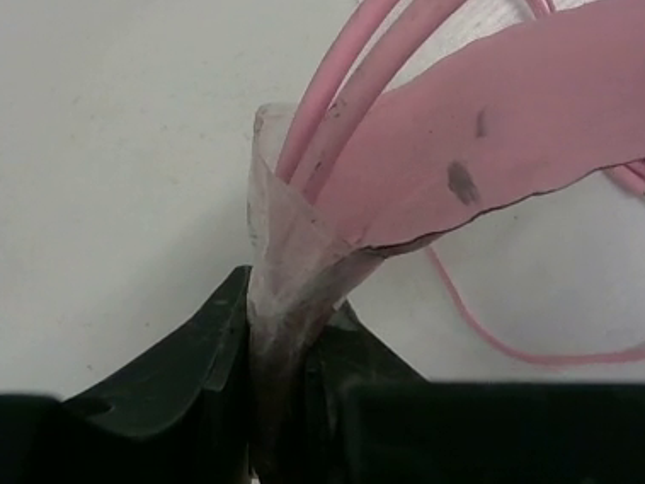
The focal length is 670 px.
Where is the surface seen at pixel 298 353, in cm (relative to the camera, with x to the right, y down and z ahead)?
(-0.4, 1.7, 10.3)

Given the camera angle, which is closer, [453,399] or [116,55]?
[453,399]

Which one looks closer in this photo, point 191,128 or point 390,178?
point 390,178

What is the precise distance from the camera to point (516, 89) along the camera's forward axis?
97 mm

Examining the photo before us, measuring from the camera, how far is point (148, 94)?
1.239ft

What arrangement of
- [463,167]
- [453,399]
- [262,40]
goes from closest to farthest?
1. [453,399]
2. [463,167]
3. [262,40]

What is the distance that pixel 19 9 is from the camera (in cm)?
37.6

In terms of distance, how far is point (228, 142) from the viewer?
14.88 inches

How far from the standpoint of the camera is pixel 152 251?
0.39m

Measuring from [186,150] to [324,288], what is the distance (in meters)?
0.30

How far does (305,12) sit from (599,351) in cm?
25.0

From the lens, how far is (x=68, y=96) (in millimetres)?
381

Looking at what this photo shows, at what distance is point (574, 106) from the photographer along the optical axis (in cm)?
9.5

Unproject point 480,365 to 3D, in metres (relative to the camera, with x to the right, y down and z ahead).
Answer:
(0.088, 0.069, 0.385)

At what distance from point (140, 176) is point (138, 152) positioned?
1.4 centimetres

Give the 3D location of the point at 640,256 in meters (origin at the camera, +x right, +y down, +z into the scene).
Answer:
(0.173, 0.007, 0.368)

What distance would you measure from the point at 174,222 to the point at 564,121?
0.32 metres

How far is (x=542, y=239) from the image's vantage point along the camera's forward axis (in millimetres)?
371

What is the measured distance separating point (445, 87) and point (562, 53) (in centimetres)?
1.8

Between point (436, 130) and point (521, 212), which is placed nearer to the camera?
point (436, 130)

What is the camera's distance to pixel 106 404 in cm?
7.7

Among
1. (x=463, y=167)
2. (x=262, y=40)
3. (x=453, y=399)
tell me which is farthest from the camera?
(x=262, y=40)

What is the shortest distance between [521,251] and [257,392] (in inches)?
11.59
